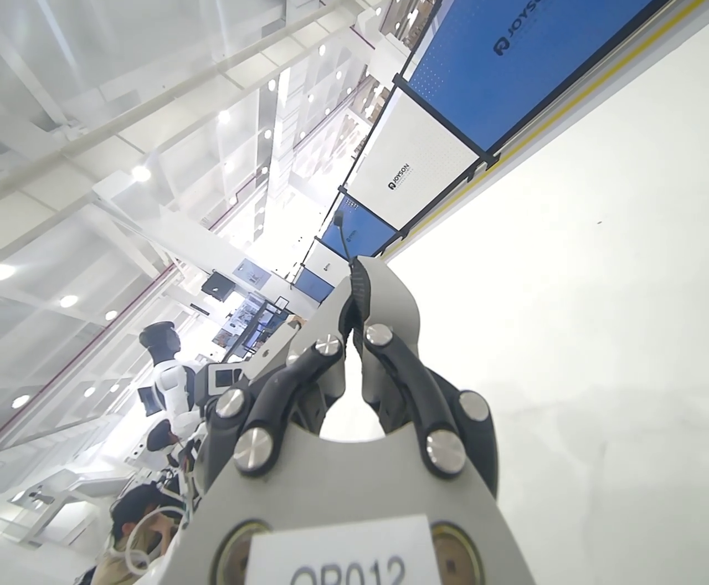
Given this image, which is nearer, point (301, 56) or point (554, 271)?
point (554, 271)

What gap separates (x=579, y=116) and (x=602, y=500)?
197.0 cm

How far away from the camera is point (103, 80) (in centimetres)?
382.9

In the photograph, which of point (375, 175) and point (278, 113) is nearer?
point (375, 175)

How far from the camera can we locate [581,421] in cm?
14.5

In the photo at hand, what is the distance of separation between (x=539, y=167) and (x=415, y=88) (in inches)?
81.12

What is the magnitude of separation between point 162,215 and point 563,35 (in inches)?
213.51

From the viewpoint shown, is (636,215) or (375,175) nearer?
(636,215)

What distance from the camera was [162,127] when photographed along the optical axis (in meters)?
4.287

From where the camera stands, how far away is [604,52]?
1414mm

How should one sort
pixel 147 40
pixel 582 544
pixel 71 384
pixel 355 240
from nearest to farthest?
pixel 582 544 < pixel 355 240 < pixel 147 40 < pixel 71 384

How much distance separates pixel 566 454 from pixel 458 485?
131 mm

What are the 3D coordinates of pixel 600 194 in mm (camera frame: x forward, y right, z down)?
(230, 220, -77)

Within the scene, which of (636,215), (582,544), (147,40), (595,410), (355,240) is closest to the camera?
(582,544)

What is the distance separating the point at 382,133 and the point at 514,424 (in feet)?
8.352

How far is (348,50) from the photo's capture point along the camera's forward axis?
6830mm

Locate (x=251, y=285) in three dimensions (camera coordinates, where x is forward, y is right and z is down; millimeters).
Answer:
(4595, -1986, 117)

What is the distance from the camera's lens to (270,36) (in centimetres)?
524.1

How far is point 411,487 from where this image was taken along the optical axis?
2.48 inches

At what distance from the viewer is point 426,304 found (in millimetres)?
397

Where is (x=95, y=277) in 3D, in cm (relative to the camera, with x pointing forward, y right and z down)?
(506.2, -547.3, -2.1)

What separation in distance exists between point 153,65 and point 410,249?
248.01 inches

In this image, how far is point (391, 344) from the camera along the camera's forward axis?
3.73 inches
